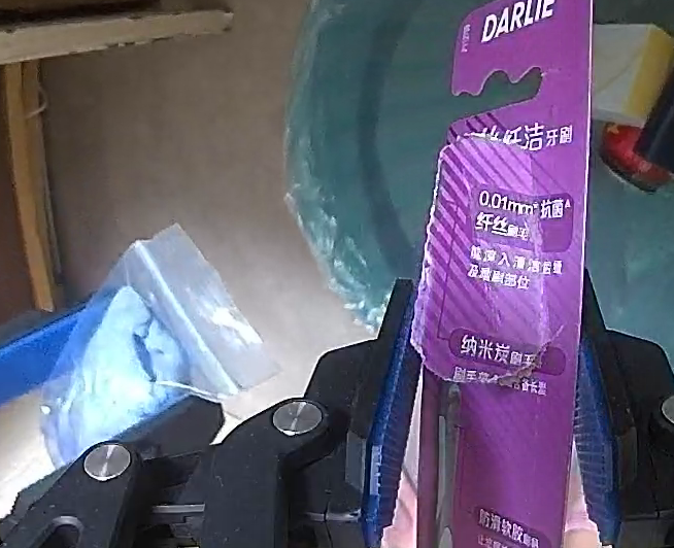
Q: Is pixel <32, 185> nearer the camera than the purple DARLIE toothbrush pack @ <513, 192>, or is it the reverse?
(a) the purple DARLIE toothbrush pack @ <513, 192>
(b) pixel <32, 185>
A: (a) the purple DARLIE toothbrush pack @ <513, 192>
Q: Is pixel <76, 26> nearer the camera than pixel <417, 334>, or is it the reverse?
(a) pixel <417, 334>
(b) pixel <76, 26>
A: (a) pixel <417, 334>
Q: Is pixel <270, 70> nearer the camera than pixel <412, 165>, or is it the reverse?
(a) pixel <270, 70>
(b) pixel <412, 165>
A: (b) pixel <412, 165>
